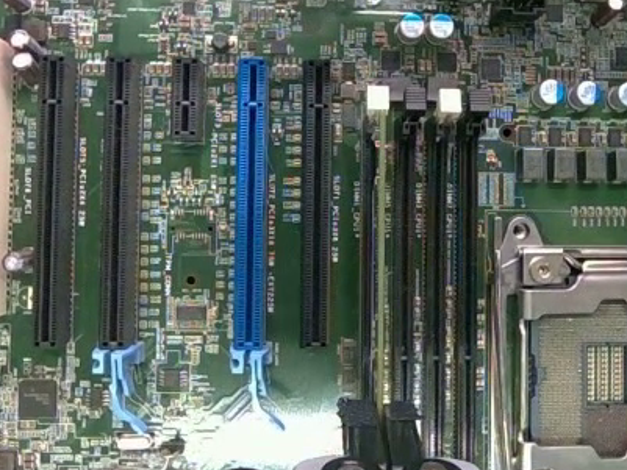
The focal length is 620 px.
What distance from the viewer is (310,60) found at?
0.20 m

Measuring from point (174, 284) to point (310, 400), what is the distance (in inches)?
2.28

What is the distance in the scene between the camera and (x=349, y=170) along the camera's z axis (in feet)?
0.67

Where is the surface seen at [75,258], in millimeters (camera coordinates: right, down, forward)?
(-76, 7, 203)

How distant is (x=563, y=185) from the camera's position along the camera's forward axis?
202 millimetres

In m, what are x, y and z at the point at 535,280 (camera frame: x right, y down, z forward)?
(0.072, 0.015, 0.197)

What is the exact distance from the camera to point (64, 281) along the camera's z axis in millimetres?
201

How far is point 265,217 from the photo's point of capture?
199mm

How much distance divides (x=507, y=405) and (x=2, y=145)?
0.597ft

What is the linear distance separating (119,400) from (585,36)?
0.628ft

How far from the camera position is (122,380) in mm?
193

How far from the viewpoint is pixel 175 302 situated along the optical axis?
0.20 m

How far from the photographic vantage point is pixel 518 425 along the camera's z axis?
0.661 ft

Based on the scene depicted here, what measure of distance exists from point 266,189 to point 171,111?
1.56 inches
